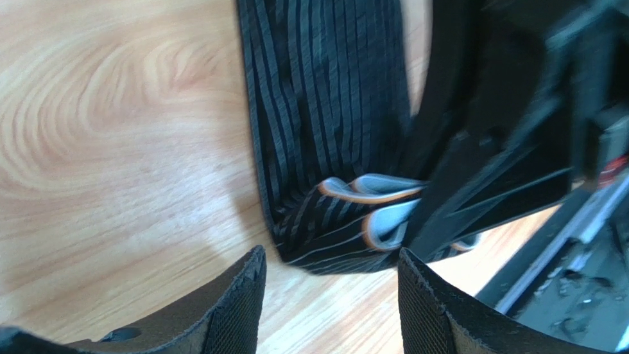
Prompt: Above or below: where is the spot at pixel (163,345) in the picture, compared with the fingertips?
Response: below

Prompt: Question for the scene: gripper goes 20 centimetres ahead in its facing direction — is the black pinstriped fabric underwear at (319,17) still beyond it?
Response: no

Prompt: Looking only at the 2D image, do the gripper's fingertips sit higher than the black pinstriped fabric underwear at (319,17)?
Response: no

